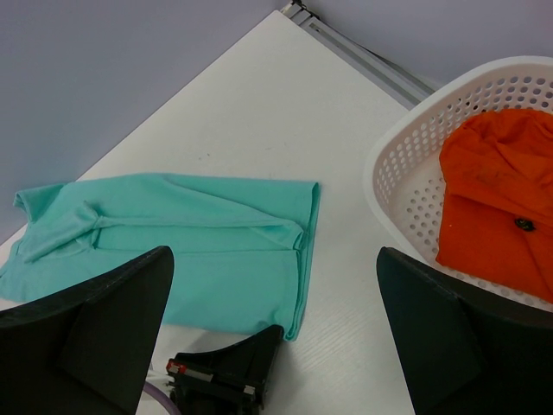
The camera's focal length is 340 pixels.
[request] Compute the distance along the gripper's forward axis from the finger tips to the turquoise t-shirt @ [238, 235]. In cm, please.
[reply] 19
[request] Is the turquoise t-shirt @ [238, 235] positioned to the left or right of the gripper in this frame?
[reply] left
